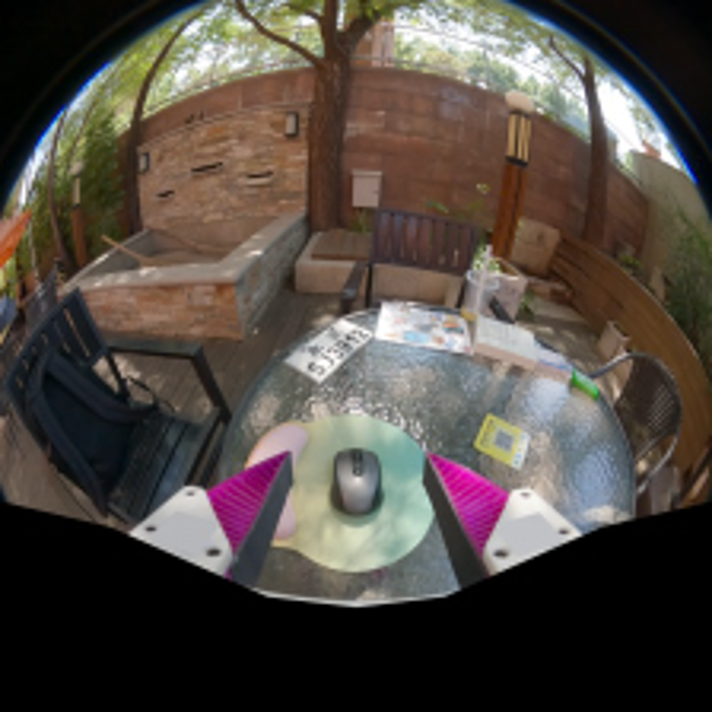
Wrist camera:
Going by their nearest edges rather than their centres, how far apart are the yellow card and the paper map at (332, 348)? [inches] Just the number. 10
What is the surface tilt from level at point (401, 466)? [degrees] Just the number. 0
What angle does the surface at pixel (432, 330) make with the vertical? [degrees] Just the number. 89
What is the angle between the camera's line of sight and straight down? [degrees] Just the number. 50
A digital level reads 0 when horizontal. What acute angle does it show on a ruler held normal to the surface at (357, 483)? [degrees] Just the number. 86
